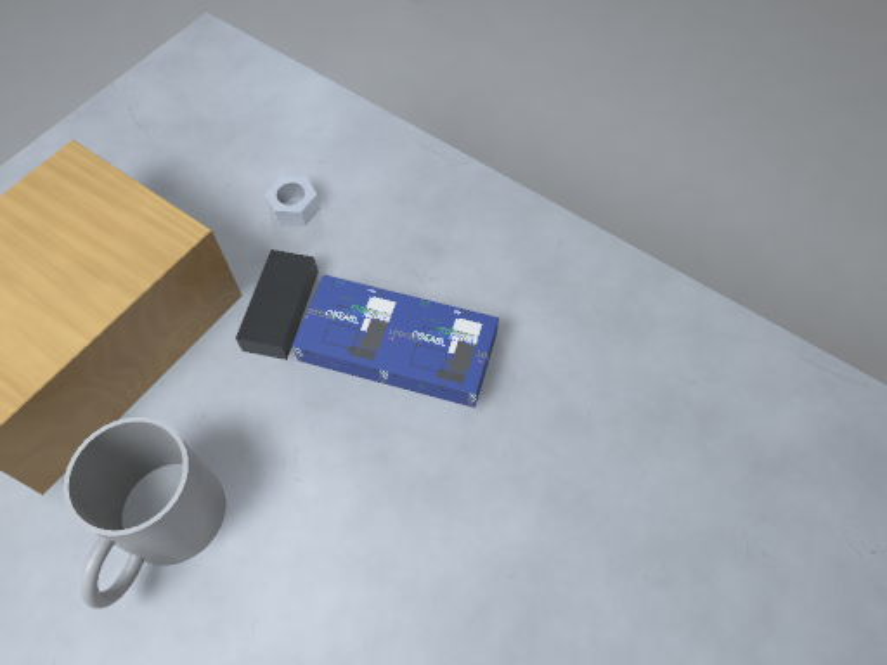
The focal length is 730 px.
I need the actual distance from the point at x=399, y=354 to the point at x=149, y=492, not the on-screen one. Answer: Around 20.1 centimetres.
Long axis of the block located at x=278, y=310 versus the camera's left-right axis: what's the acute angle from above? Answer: Around 78°.
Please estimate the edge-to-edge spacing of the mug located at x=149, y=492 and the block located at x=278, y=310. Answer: Around 9.4 centimetres.
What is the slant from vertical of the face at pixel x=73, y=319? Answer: Around 90°.
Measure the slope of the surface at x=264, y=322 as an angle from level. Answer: Around 0°.
